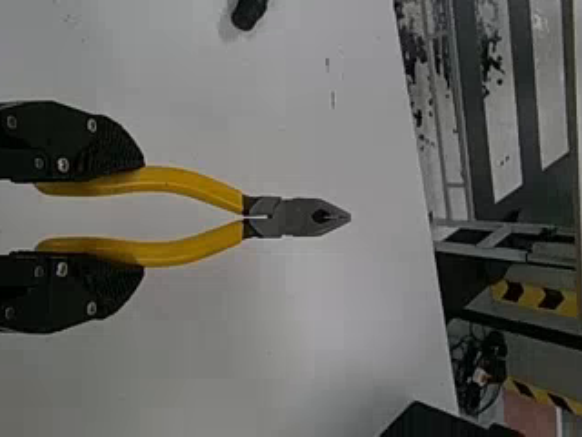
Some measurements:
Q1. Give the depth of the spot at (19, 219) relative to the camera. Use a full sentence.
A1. From the lens, the spot at (19, 219) is about 0.8 ft away.

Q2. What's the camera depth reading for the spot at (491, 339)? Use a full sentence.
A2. The spot at (491, 339) is at a depth of 7.8 ft.

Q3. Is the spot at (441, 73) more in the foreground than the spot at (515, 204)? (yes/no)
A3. Yes.

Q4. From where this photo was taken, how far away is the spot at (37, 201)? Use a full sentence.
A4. The spot at (37, 201) lies at roughly 0.8 ft from the camera.

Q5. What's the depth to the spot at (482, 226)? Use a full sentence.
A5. From where the picture was taken, the spot at (482, 226) is about 5.6 ft away.

